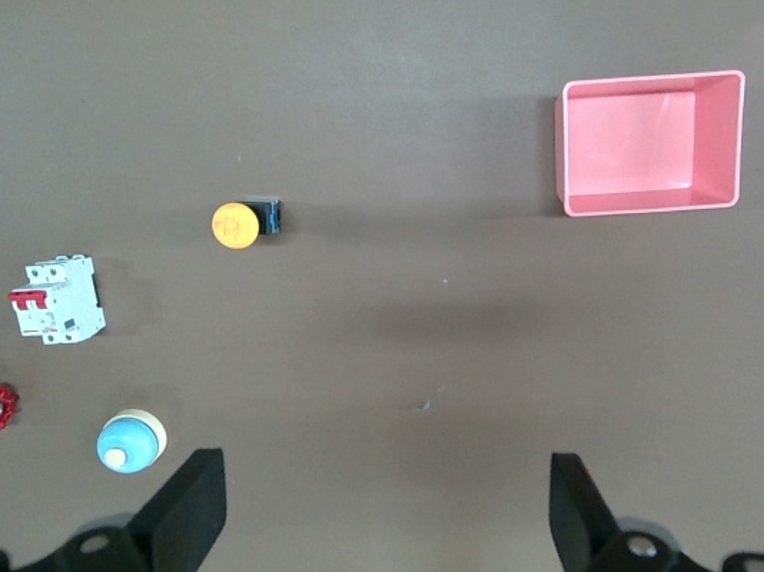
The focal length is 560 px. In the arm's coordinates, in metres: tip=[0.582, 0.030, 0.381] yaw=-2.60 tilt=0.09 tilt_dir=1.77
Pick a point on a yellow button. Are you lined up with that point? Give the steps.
Yellow button: pixel (236, 223)
Spot straight below the gripper: (426, 249)
Error right in the picture ≈ -0.154 m
Error up in the picture ≈ 0.037 m
Picture right, in the arm's axes = (cos(yaw), sin(yaw)) = (cos(-2.60), sin(-2.60)) = (-0.857, -0.516)
Picture up, in the arm's axes = (-sin(yaw), cos(yaw)) = (0.516, -0.857)
Move = error right * picture right + error up * picture up = -0.154 * (-0.857, -0.516) + 0.037 * (0.516, -0.857) = (0.151, 0.048) m
Goal = tip + move = (0.582, 0.030) + (0.151, 0.048) = (0.733, 0.078) m
Distance to move = sqrt(0.151^2 + 0.048^2) = 0.158 m
Lined up (within 0.02 m)? 0.158 >= 0.02, so no
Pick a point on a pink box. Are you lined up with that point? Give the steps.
Pink box: pixel (641, 202)
Spot straight below the gripper: (426, 249)
Error right in the picture ≈ 0.194 m
Error up in the picture ≈ 0.047 m
Picture right, in the arm's axes = (cos(yaw), sin(yaw)) = (cos(-2.60), sin(-2.60)) = (-0.857, -0.516)
Picture up, in the arm's axes = (-sin(yaw), cos(yaw)) = (0.516, -0.857)
Move = error right * picture right + error up * picture up = 0.194 * (-0.857, -0.516) + 0.047 * (0.516, -0.857) = (-0.142, -0.140) m
Goal = tip + move = (0.582, 0.030) + (-0.142, -0.140) = (0.440, -0.110) m
Distance to move = sqrt((-0.142)^2 + (-0.140)^2) = 0.199 m
Lined up (within 0.02 m)? 0.199 >= 0.02, so no
